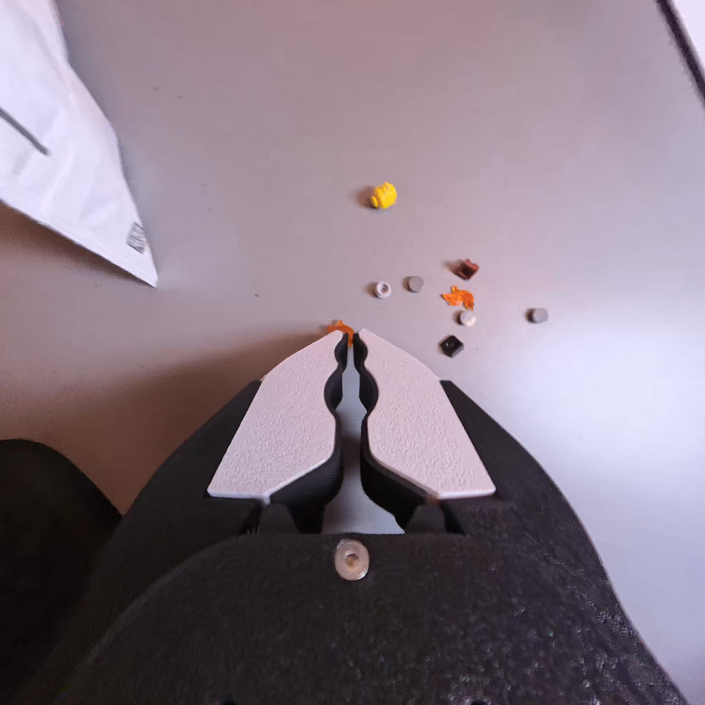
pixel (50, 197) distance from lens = 4 in
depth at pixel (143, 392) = 6 in
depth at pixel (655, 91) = 6 in
